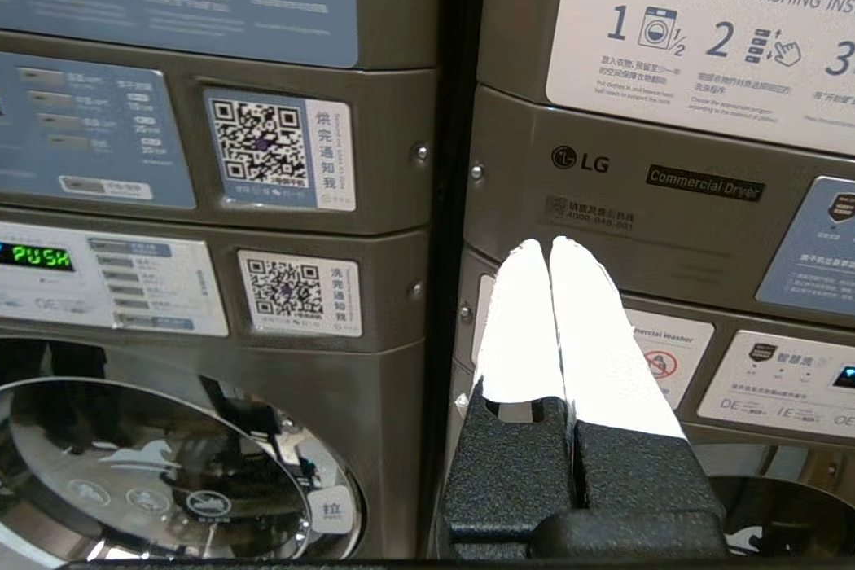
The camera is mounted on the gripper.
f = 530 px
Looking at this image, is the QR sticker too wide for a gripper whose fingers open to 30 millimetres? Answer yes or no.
Yes

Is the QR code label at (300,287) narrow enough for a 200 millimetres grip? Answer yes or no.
Yes

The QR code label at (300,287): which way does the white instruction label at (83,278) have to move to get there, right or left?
Right

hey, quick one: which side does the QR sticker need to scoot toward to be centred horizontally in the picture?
Right

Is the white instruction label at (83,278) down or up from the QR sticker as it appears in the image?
Down

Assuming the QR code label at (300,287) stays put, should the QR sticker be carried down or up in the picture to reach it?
Down

